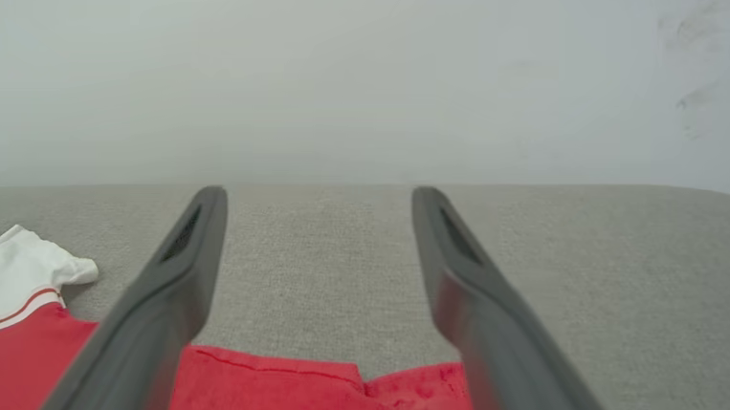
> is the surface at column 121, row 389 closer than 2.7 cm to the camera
no
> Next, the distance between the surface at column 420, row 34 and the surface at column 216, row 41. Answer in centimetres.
approximately 26.4 cm
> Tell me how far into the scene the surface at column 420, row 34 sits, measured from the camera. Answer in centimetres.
approximately 57.6 cm
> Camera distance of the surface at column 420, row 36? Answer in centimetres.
approximately 57.8 cm
